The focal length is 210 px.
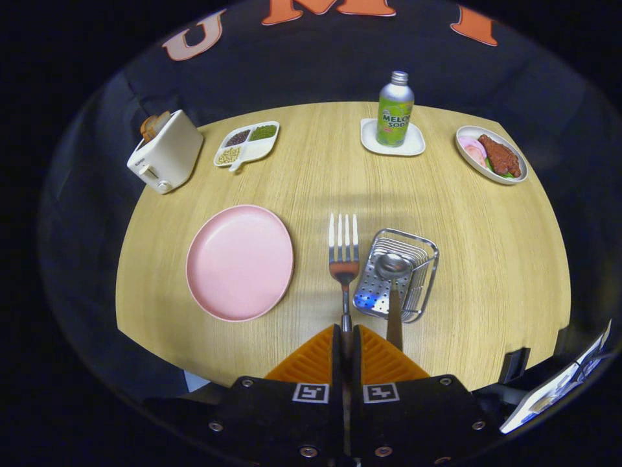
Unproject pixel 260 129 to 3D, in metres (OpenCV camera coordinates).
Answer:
(-0.143, -0.308, 0.483)

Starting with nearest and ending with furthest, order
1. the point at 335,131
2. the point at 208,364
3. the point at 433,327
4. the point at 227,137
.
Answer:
the point at 433,327, the point at 208,364, the point at 335,131, the point at 227,137

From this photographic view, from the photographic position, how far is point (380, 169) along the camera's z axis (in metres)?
0.36

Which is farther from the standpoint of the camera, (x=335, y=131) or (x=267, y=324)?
(x=335, y=131)

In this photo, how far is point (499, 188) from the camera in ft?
0.97

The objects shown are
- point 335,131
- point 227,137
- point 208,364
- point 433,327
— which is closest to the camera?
point 433,327

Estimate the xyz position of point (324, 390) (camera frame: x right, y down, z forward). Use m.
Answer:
(0.001, 0.069, 0.060)

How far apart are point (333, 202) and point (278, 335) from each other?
10.33 inches

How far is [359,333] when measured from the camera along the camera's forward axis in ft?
0.39

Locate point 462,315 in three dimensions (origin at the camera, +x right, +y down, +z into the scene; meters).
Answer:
(0.222, 0.142, 0.234)

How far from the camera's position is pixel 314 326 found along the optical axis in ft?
0.92

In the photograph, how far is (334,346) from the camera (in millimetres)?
106

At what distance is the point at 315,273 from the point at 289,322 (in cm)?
9.5

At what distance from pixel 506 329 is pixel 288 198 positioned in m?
0.47

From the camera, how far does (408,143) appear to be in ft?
1.24

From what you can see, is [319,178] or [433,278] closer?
[433,278]

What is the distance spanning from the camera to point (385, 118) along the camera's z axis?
31.1cm

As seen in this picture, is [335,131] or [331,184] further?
[335,131]

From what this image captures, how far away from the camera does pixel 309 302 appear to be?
0.30m

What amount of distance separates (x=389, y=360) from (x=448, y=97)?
74.5 cm

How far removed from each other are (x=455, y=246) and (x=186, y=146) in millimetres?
651

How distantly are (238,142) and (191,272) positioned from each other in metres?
0.37

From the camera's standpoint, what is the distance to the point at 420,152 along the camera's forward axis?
35.2 centimetres
